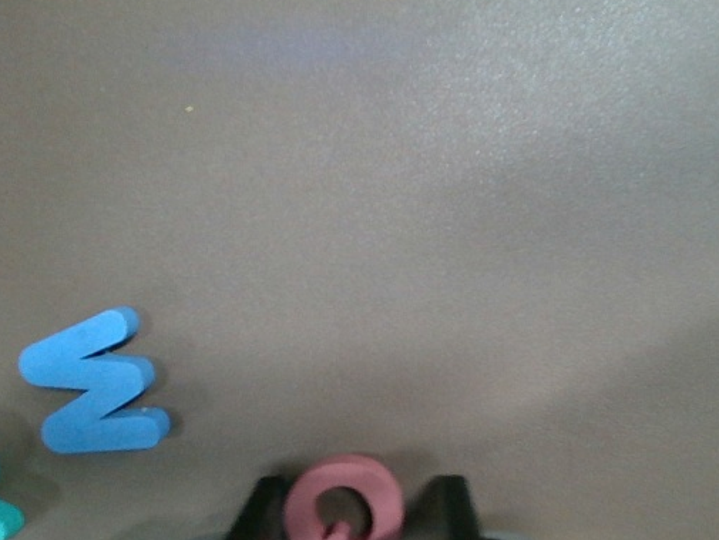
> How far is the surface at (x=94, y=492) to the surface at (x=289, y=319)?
about 77 mm
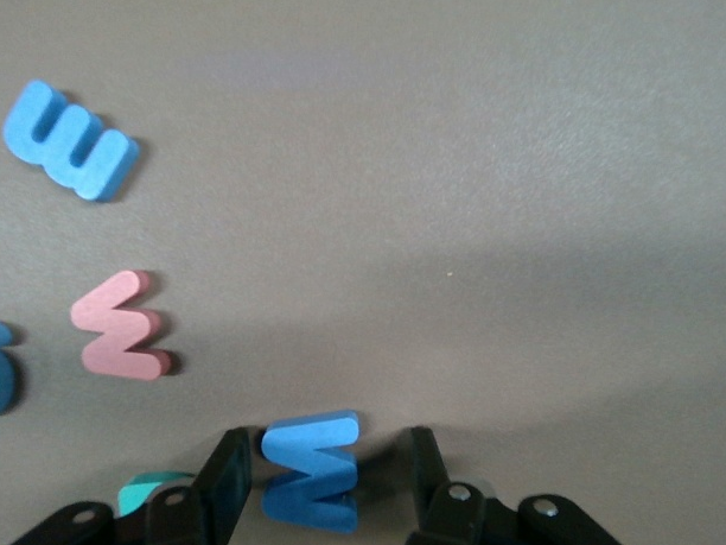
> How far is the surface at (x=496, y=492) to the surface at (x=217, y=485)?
about 94 mm
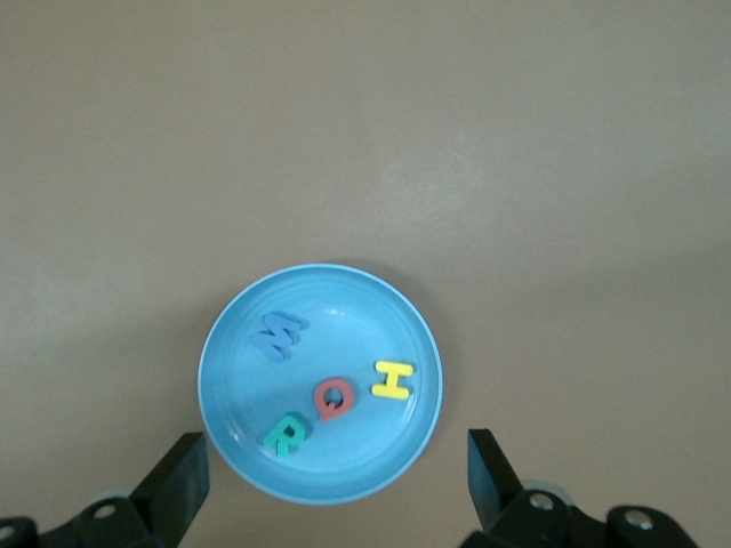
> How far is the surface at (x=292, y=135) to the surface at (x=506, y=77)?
about 187 mm
